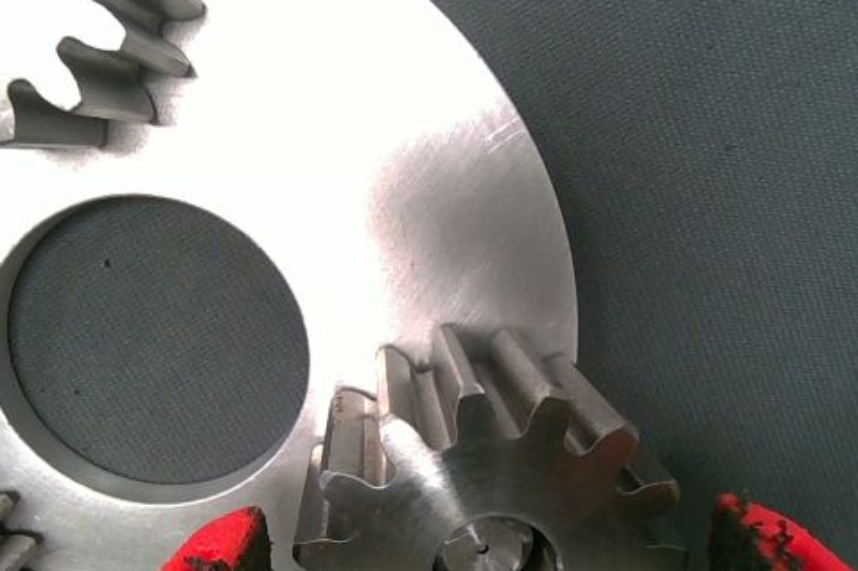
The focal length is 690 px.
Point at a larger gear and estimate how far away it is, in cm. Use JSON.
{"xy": [480, 535], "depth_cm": 9.1}
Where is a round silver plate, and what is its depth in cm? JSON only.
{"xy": [343, 128], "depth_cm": 10.1}
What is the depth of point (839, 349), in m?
0.12
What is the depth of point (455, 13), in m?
0.10
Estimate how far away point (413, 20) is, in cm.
9.8
